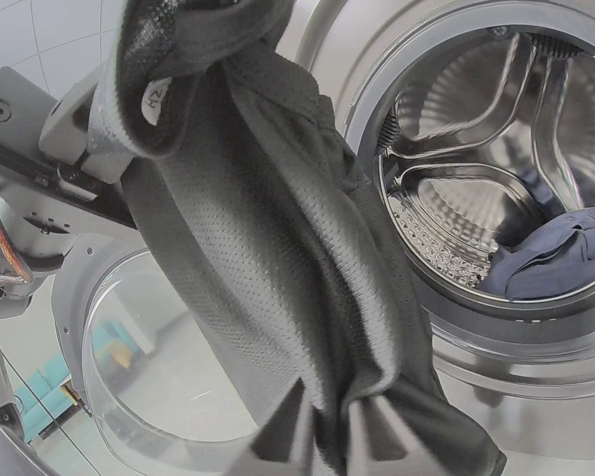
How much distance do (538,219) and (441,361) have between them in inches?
12.74

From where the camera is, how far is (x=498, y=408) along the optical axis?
219 millimetres

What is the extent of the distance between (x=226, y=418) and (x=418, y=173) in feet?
1.91

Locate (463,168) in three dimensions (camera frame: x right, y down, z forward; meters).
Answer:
(0.317, -0.137, 0.388)

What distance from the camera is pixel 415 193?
512 millimetres

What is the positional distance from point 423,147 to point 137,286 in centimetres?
53.7

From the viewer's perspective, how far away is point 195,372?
0.932 ft

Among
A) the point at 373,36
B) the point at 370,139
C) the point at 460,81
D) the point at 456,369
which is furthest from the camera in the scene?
the point at 460,81

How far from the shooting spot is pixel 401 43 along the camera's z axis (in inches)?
5.27

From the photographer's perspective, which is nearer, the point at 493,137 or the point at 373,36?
the point at 373,36

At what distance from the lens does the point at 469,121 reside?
13.06 inches

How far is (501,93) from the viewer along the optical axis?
0.874ft

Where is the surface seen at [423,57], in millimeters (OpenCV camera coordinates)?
(86, -130, 132)

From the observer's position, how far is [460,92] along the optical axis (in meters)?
0.32

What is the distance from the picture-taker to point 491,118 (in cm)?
29.7

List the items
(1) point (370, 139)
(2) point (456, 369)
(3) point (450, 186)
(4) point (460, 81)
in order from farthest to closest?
(3) point (450, 186), (4) point (460, 81), (2) point (456, 369), (1) point (370, 139)

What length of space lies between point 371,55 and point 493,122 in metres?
0.30

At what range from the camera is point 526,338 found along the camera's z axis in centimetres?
17.6

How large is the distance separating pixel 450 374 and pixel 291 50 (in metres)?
0.43

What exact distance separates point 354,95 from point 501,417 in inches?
18.27

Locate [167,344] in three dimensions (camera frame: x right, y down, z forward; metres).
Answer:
(-0.170, 0.134, 0.275)

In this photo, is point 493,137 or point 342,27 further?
point 493,137

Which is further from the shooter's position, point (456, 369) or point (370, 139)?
point (456, 369)
